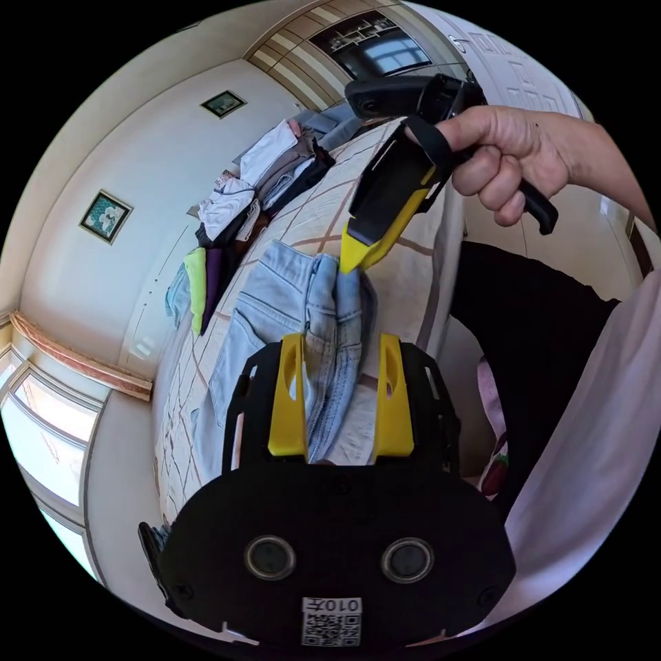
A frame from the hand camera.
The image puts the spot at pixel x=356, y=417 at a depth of 251 mm.
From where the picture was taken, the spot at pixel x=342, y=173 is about 474 mm away.
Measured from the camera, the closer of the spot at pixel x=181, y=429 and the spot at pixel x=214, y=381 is the spot at pixel x=214, y=381.
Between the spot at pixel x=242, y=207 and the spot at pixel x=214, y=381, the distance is 688 mm.
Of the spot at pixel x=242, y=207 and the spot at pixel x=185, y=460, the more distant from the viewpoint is the spot at pixel x=242, y=207.
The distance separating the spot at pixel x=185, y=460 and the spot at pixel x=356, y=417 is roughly 632 mm.
